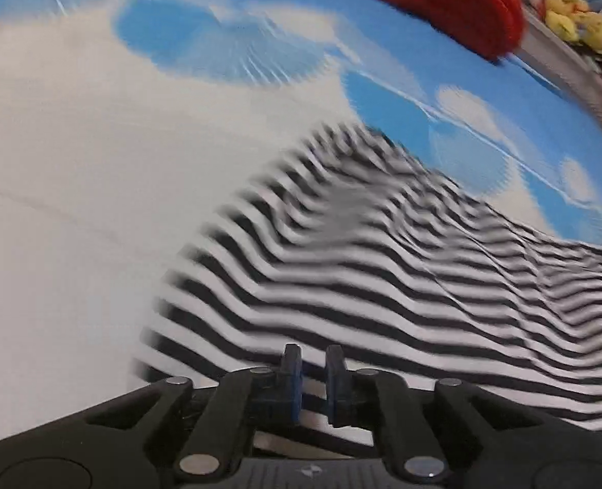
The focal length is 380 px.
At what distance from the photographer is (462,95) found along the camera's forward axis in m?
0.567

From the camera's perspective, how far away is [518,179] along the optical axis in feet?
1.574

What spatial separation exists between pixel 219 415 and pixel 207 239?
0.564ft

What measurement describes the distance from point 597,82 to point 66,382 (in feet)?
6.025

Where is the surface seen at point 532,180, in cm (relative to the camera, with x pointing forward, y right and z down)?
(49.9, 34.9, -10.1)

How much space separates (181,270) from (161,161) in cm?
9.3

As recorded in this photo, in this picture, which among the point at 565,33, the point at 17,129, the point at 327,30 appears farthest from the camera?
the point at 565,33

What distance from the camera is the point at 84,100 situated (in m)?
0.272

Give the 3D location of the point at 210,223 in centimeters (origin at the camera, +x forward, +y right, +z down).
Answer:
(25.3, -6.1, -1.5)

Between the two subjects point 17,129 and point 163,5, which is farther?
point 163,5

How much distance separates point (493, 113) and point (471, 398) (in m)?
0.643

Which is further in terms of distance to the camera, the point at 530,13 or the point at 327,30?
the point at 530,13

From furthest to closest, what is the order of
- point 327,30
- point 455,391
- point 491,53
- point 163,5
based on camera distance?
point 491,53 > point 327,30 > point 163,5 > point 455,391

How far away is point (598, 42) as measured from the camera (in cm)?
105.9

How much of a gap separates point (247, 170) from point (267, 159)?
2.3cm

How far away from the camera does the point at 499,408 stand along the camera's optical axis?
0.076 metres

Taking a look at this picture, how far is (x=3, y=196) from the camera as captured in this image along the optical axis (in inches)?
8.07

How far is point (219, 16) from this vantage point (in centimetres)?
41.9

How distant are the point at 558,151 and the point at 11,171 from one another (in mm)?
854

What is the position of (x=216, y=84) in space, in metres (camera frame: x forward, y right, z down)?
(0.338, -0.081, -0.154)

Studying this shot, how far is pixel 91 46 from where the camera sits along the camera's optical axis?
0.313 m

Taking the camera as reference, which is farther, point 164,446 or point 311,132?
point 311,132

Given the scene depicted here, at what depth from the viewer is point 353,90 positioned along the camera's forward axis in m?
0.424
